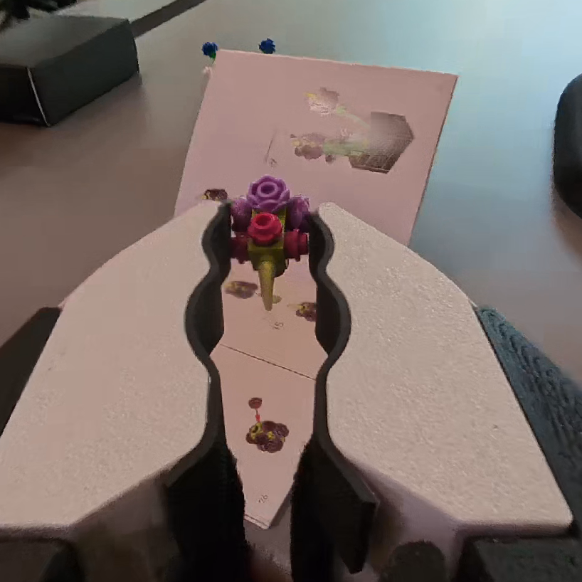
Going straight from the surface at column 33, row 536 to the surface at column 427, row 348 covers 6 cm.
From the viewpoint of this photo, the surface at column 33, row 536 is 6 cm away.
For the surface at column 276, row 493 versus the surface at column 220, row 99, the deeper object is the surface at column 220, row 99.
